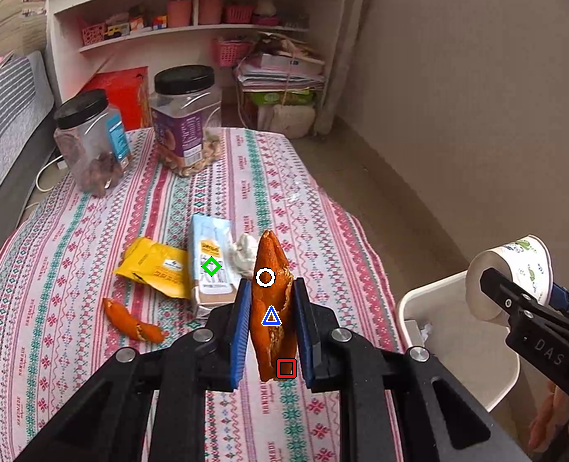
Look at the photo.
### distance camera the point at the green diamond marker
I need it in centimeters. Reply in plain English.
The point at the green diamond marker has a depth from the camera of 25.8 cm.

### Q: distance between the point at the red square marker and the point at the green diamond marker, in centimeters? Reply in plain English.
Measured in 3D, the distance from the point at the red square marker to the point at the green diamond marker is 17.8 cm.

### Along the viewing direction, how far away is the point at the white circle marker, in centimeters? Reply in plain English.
The depth of the point at the white circle marker is 11.3 cm.

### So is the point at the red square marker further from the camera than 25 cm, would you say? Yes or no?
No.

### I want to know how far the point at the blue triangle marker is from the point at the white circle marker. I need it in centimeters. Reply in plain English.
Measured point to point, the point at the blue triangle marker and the point at the white circle marker are 1.7 cm apart.

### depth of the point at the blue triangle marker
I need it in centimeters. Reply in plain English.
The scene depth at the point at the blue triangle marker is 10.6 cm.

